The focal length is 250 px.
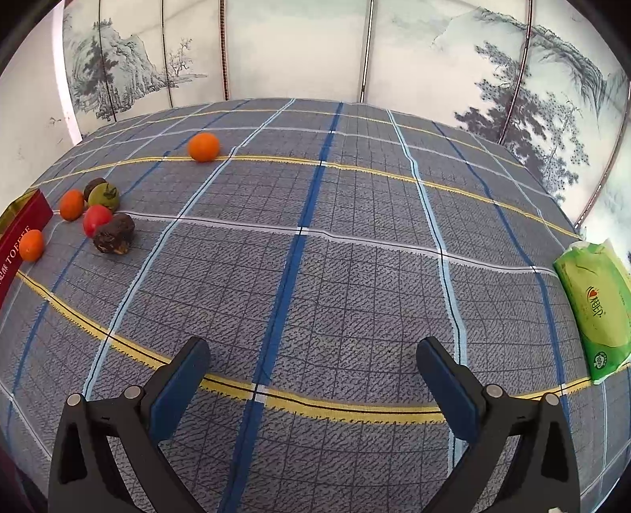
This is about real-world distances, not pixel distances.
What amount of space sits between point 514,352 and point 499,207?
7.31 inches

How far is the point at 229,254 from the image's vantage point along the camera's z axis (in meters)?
0.153

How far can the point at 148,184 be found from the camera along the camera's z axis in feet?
0.707

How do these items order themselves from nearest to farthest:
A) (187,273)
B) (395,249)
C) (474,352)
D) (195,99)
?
1. (474,352)
2. (187,273)
3. (395,249)
4. (195,99)

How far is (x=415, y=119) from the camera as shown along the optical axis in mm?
428

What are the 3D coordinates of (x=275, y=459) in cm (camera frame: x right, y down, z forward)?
(-1.7, 8.5, 7.6)

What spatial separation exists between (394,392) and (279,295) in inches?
3.14

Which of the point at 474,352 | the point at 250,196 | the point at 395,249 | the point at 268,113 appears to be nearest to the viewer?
the point at 474,352

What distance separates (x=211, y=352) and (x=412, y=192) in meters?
0.212

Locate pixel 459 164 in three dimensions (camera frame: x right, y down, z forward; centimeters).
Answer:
(20.3, -13.1, 28.6)

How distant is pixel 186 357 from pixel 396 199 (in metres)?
0.196

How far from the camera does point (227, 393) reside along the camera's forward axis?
96 millimetres

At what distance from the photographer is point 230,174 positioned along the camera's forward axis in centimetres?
22.1

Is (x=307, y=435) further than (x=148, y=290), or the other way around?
(x=148, y=290)

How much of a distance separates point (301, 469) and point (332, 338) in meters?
0.066

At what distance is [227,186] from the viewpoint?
207 millimetres

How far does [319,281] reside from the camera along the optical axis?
14.2 cm

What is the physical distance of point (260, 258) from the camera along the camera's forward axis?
15.2cm

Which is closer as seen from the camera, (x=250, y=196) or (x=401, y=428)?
(x=401, y=428)

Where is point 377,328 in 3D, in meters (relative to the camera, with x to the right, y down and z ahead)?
(0.033, 0.038, 0.122)

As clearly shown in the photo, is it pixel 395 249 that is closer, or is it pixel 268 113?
pixel 395 249

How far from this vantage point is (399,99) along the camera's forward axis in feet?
2.117

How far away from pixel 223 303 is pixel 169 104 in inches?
52.10
